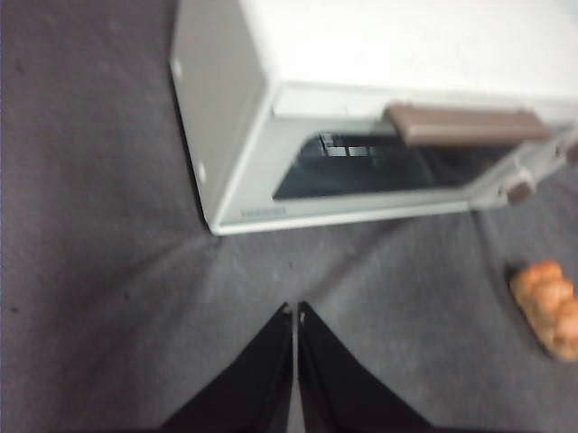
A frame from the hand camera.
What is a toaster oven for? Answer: Toasting and baking food
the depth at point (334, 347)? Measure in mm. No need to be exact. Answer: Approximately 90 millimeters.
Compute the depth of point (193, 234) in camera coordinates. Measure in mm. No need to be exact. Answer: Approximately 370 millimeters.
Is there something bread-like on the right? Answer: Yes, a golden-brown, bread-like item is at the right edge.
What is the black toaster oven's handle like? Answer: The toaster oven is white, not black, and its handle is a brown bar.
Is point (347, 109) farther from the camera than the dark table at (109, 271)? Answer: No.
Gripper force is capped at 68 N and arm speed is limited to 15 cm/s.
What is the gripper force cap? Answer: The gripper force is capped at 68 N.
